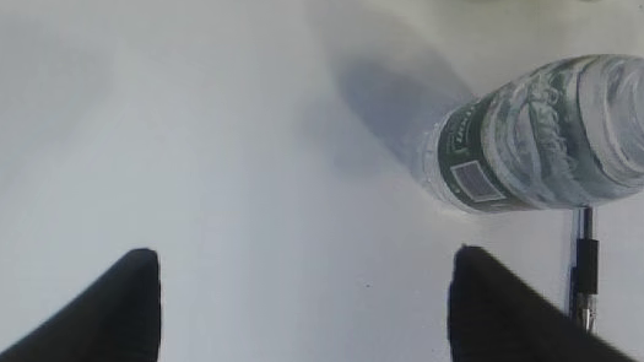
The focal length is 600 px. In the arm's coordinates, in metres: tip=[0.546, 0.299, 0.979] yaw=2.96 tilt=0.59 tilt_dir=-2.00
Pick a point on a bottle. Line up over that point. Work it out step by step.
Bottle: at (582, 133)
Where the gripper would land: (237, 268)
Error right in the picture ≈ 0.111 m
Error up in the picture ≈ 0.050 m
Picture right, in the arm's axes = (cos(yaw), sin(yaw)) = (cos(2.96), sin(2.96)) = (-0.984, 0.181)
Picture up, in the arm's axes = (-sin(yaw), cos(yaw)) = (-0.181, -0.984)
Move = error right × picture right + error up × picture up = 0.111 × (-0.984, 0.181) + 0.050 × (-0.181, -0.984) = (-0.118, -0.029) m
New position = tip + move = (0.546, 0.299) + (-0.118, -0.029) = (0.428, 0.270) m
Distance to move = √((-0.118)² + (-0.029)²) = 0.122 m
Lined up before the move (within 0.02 m)? 0.122 ≥ 0.02, so no
